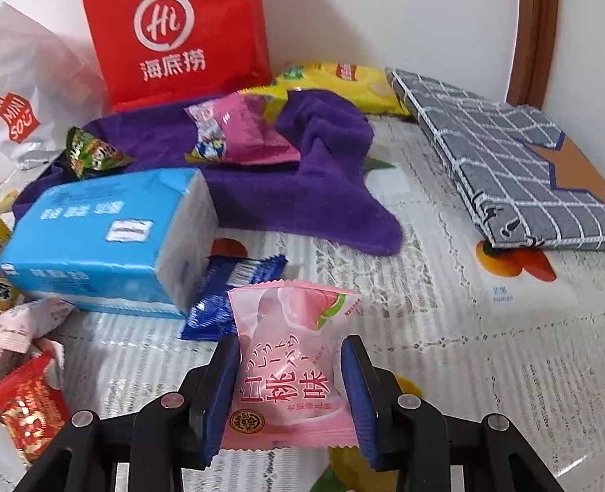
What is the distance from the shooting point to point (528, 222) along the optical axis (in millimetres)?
192

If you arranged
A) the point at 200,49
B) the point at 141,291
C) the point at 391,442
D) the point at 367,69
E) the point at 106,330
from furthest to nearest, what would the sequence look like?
the point at 367,69, the point at 200,49, the point at 106,330, the point at 141,291, the point at 391,442

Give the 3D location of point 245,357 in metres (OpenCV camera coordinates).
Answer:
(-0.020, 0.040, 0.104)

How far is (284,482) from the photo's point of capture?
109 mm

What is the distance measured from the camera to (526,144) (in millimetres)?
310

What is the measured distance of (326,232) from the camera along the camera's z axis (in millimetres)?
213

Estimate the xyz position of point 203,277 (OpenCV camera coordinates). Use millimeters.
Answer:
(-60, 19, 179)

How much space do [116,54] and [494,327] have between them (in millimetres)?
502

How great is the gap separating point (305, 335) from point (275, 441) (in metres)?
0.04

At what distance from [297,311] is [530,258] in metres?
0.20

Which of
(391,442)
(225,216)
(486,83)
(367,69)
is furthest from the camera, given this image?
(486,83)

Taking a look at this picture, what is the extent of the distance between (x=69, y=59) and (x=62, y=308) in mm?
408

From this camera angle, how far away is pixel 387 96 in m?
0.36

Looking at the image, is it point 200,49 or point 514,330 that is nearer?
point 514,330

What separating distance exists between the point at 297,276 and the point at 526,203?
0.663 feet

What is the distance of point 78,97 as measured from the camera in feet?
1.08

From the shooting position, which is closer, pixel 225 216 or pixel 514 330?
pixel 514 330

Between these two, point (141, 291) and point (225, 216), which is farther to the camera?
point (225, 216)

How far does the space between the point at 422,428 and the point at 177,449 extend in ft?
0.19

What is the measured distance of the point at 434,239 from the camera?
21.3 cm

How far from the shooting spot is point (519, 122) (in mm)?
344

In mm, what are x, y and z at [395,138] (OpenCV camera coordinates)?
(106, -123, 324)

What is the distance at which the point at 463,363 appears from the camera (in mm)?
148
